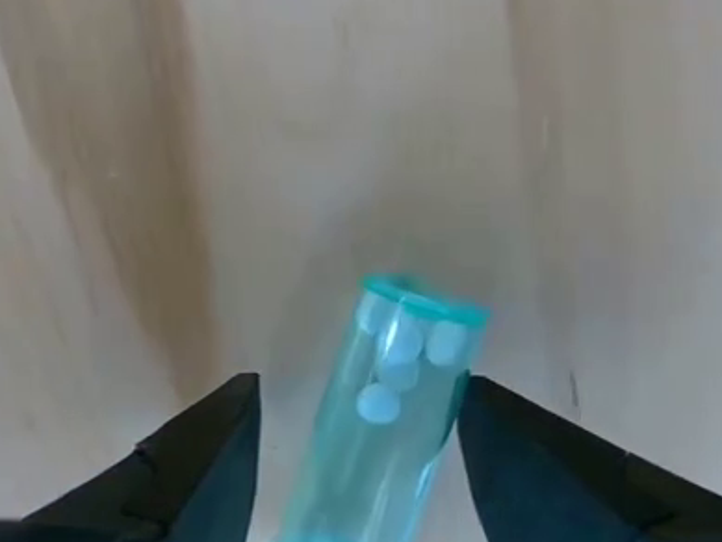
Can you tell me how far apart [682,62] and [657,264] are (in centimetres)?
4.0

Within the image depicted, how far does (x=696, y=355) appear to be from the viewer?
0.14 m

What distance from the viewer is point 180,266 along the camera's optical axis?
103 mm

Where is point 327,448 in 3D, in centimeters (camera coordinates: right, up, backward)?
(-0.6, -3.0, -10.1)

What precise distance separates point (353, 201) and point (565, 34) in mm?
49

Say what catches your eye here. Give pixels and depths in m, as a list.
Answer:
- teal bottle (377, 453): 0.099 m

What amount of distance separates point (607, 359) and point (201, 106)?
97 millimetres

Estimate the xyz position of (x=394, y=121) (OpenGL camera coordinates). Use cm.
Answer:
(0.6, 2.6, -10.8)

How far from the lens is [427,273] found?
0.381ft

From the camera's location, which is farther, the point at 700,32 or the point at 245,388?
the point at 700,32

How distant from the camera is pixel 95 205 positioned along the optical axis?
0.10 m

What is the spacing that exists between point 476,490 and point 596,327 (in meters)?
0.05

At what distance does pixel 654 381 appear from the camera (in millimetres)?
137

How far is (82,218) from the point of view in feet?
0.32

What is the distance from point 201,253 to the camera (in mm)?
104

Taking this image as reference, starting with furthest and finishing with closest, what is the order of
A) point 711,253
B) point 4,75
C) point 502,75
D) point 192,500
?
point 711,253 > point 502,75 > point 4,75 > point 192,500

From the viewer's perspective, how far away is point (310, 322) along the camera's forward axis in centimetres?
11.2

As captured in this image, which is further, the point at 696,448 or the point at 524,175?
the point at 696,448
